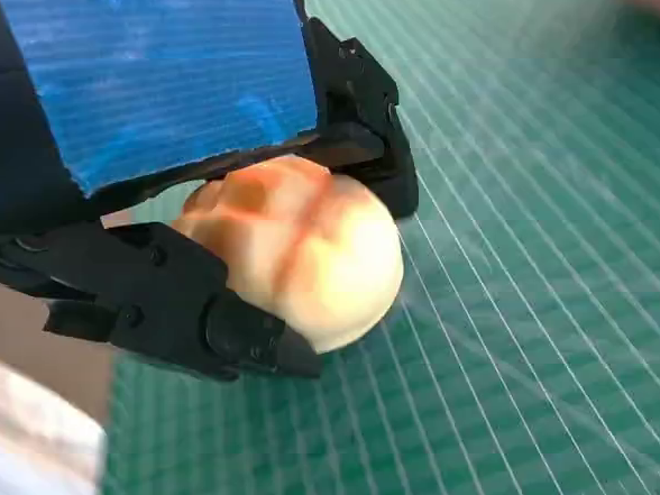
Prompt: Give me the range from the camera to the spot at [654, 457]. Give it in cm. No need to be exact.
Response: Close to 11 cm.

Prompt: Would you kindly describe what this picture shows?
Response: A black gripper with blue tape on it holds a rounded, bread-like object with browned patches above a green mat marked with pale lines.

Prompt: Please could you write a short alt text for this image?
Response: A black robotic gripper grasps a bun-like item over a green lined mat.

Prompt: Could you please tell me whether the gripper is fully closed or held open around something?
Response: Partly open, around an object

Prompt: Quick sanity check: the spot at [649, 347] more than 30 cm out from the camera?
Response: No

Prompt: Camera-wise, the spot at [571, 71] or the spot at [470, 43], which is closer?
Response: The spot at [571, 71], I think.

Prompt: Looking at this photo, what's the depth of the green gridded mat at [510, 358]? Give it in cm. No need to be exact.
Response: Roughly 14 cm.

